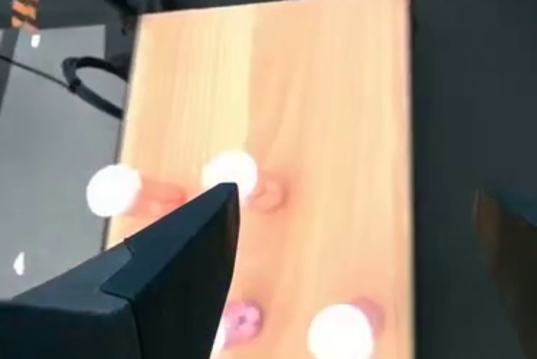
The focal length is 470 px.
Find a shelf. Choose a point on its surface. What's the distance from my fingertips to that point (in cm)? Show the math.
Where the fingertips would meet: pixel (358, 212), depth ≈ 11.0 cm
Shelf: pixel (281, 82), depth ≈ 30.8 cm
Ahead = object depth - fingertip depth = 30.8 - 11.0 = 19.8 cm
Right of the fingertips ≈ -3.2 cm
Down from the fingertips ≈ -5.0 cm
Distance = √(ahead² + right² + down²) = √(19.8² + (-3.2)² + (-5.0)²) = 20.7 cm
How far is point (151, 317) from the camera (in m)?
0.07
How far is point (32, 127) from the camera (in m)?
1.48
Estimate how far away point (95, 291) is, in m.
0.06
